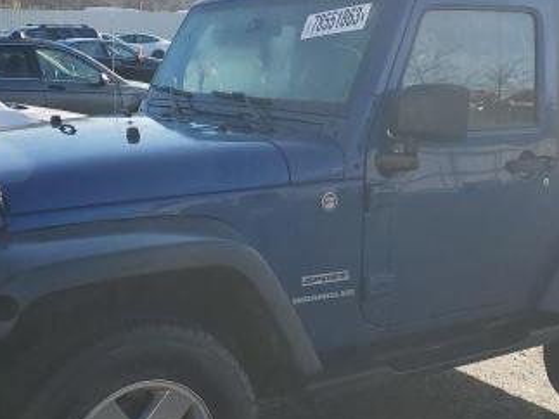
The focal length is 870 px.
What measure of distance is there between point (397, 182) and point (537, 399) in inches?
79.8

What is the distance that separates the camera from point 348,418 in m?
4.38

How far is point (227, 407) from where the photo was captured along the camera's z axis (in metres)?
2.95

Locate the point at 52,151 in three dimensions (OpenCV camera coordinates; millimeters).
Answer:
(-777, -196, 3013)

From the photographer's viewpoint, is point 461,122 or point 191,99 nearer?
point 461,122

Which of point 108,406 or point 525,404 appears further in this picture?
point 525,404

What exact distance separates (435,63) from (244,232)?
3.72 ft

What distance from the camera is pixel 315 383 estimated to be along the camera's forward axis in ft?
10.7

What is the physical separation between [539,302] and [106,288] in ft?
7.11

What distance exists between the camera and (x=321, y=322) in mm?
3314

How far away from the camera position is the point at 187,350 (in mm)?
2833

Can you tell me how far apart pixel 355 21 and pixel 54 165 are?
4.48ft

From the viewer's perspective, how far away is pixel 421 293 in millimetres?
3581

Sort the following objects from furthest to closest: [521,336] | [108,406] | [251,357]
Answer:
[521,336], [251,357], [108,406]

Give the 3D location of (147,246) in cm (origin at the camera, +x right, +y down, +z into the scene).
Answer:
(-41, 12, 273)

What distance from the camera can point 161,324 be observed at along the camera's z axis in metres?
2.85

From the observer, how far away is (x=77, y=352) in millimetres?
2681

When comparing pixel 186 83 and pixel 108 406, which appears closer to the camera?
pixel 108 406

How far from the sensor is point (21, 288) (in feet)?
8.18

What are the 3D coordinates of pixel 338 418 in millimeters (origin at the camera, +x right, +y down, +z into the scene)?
(302, 1070, 4381)

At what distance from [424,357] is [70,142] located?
1667mm

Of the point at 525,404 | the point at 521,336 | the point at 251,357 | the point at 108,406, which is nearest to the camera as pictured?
the point at 108,406

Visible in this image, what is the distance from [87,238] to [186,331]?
463mm
